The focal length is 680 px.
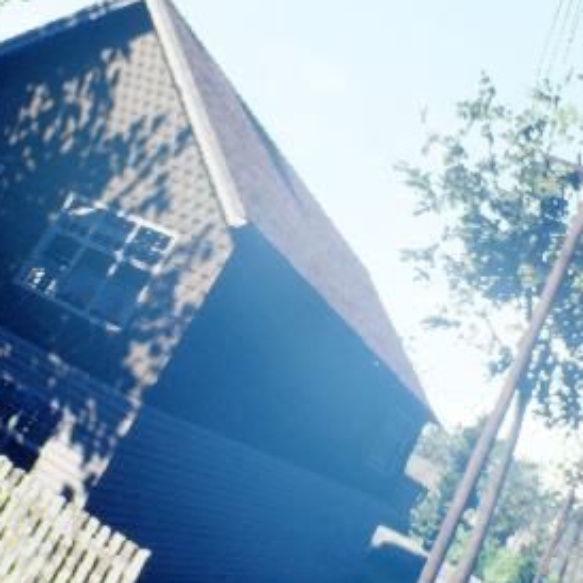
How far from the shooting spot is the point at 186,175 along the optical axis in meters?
13.4

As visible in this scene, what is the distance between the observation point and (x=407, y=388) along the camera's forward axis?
20776 millimetres

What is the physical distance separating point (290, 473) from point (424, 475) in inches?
2033

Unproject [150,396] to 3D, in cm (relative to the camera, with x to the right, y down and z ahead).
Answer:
(-222, 173, 1185)

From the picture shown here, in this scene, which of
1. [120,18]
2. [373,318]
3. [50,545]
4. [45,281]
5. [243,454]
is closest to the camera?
[50,545]

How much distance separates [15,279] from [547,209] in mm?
24114

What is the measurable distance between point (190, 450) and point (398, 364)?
1039 centimetres

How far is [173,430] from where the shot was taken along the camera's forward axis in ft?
41.6

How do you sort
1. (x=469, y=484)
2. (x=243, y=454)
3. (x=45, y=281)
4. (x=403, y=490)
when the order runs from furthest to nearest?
(x=403, y=490) → (x=45, y=281) → (x=243, y=454) → (x=469, y=484)

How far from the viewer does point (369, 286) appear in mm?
26274

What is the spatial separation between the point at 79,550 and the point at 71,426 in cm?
406

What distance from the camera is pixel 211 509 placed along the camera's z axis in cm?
1467

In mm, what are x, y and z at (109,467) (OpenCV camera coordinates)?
(-2796, 2807, 11649)

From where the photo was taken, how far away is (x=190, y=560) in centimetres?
1467

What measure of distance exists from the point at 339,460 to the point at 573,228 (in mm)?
11155

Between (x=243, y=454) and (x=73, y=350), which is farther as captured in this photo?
(x=243, y=454)

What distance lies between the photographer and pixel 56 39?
16.4 m

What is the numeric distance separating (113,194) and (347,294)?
745cm

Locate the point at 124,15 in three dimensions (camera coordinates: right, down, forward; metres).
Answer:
(-3.63, -6.25, 15.96)

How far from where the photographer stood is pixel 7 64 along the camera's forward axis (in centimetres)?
1690

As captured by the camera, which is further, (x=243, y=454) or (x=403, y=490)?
(x=403, y=490)

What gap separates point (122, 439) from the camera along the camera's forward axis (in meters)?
11.7

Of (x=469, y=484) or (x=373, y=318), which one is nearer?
(x=469, y=484)
